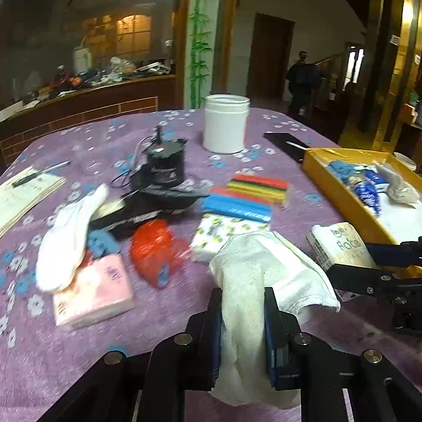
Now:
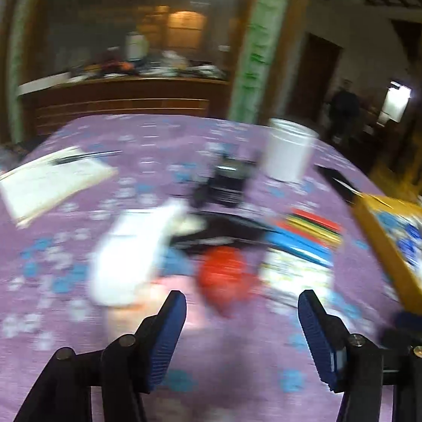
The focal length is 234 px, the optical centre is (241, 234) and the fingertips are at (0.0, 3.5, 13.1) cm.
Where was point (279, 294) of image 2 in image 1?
[210, 257]
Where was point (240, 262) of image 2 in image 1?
[170, 233]
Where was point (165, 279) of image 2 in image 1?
[97, 260]
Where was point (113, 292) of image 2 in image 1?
[49, 278]
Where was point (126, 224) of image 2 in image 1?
[59, 219]
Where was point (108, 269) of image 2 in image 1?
[44, 258]
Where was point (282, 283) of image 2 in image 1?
[212, 245]
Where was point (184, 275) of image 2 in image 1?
[115, 254]
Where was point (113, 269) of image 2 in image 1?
[49, 259]
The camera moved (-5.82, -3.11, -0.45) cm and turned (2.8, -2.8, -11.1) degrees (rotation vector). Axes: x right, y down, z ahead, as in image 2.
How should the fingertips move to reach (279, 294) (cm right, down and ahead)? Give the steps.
In image 1: (210, 257)
Lens distortion: small
With the camera's turn undone = (210, 257) rotated by (-2.8, 2.8, 11.1) degrees = (216, 263)
Parallax in x = 216 - 279 = -63 px
Pixels from centre = 216 - 241 = -25 px
Depth = (focal length * move right - pixels from centre * move ahead) / parallax = (234 * (-5.82) - (-25) * (-0.45)) / (-63) = (-1361.88 - 11.25) / (-63) = -1373.13 / (-63) = 21.8 cm
Right of the camera ~ 3.7 cm
Down from the camera ~ 5.8 cm
From the fingertips = (right, down, depth) - fingertips = (3.7, 5.8, 21.8) - (0.0, 3.5, 13.1) = (3.7, 2.3, 8.7) cm
Would the fingertips close on that exact spot? no
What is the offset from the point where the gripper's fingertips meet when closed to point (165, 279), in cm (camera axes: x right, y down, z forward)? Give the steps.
In image 1: (97, 260)
Lens distortion: too large to triangulate
Estimated depth ~ 19.1 cm
Right of the camera ~ -6.5 cm
Down from the camera ~ 3.8 cm
From the fingertips = (right, down, depth) - fingertips = (-6.5, 3.8, 19.1) - (0.0, 3.5, 13.1) = (-6.5, 0.3, 6.0) cm
Would the fingertips close on that exact spot? no
